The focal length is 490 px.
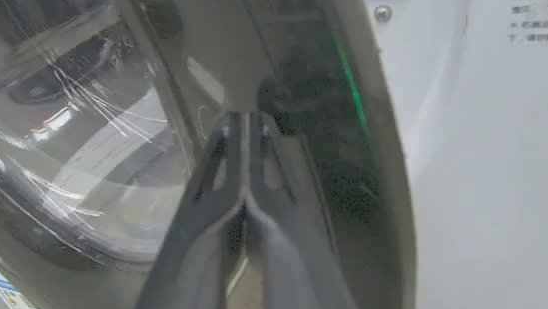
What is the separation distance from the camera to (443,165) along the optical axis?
0.932 ft

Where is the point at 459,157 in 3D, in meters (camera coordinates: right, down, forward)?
(0.101, 0.001, 0.277)

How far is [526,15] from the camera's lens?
0.713ft

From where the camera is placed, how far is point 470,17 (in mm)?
225

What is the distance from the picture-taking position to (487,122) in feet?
0.85

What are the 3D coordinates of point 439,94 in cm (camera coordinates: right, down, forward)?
(8.7, -3.2, 26.5)

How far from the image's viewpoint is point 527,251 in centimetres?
30.7

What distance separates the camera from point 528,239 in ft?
0.99

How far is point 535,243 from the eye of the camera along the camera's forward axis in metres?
0.30

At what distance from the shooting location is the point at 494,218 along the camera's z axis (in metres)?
0.30

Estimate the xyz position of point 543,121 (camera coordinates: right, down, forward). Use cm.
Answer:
(13.2, -1.7, 24.9)

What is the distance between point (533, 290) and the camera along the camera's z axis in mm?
327
